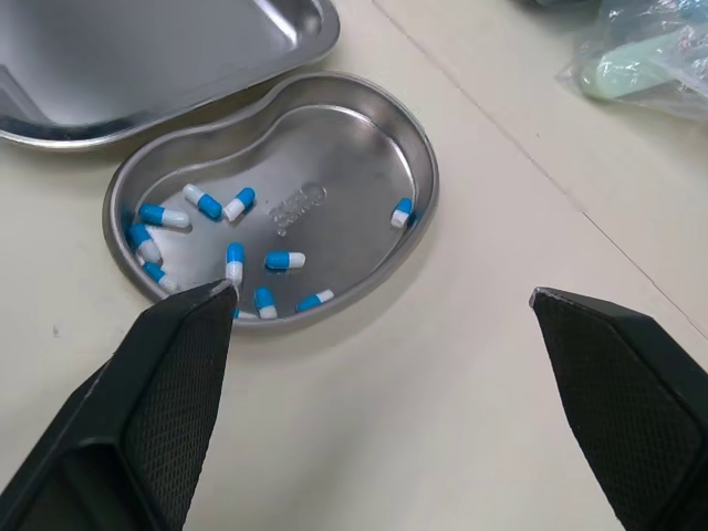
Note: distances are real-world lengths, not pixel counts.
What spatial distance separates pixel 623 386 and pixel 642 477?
0.044 feet

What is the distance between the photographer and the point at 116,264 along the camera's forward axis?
174mm

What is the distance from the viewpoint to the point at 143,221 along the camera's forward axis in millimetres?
195

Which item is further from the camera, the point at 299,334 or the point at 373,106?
the point at 373,106

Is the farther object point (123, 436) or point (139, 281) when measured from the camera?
point (139, 281)

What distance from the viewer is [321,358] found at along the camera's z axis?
0.197 metres

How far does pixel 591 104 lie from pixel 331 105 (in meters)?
0.246

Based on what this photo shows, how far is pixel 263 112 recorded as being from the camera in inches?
9.03

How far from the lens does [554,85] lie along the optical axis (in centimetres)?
36.3

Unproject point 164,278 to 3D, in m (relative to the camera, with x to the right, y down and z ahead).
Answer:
(-0.080, 0.004, 0.183)

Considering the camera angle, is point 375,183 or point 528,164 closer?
point 375,183

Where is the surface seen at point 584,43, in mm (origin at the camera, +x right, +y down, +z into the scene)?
(224, -217, 408)

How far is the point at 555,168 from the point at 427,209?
0.146m

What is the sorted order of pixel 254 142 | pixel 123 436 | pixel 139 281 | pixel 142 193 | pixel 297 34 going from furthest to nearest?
pixel 297 34
pixel 254 142
pixel 142 193
pixel 139 281
pixel 123 436

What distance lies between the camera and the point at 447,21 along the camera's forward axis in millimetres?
354

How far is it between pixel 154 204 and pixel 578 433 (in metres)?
0.190

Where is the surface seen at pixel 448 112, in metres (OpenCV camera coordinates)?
(0.068, -0.110, 0.301)

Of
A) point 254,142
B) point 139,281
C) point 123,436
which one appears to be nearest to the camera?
point 123,436

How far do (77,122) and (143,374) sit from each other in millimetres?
201

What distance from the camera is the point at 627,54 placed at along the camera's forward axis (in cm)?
34.4

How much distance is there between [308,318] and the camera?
185 millimetres

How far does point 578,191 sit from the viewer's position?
311mm

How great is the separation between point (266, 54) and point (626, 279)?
0.280m
